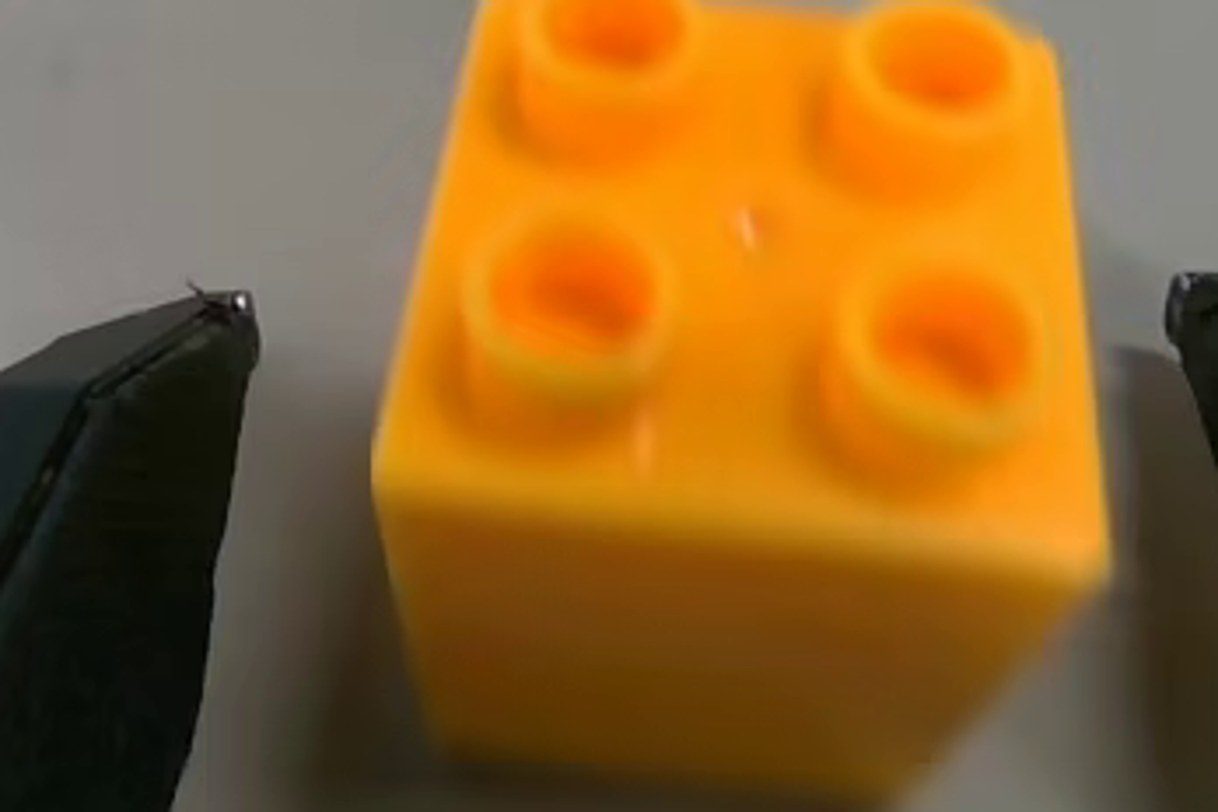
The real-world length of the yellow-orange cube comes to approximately 4.7 cm.
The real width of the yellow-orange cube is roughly 3.3 cm.
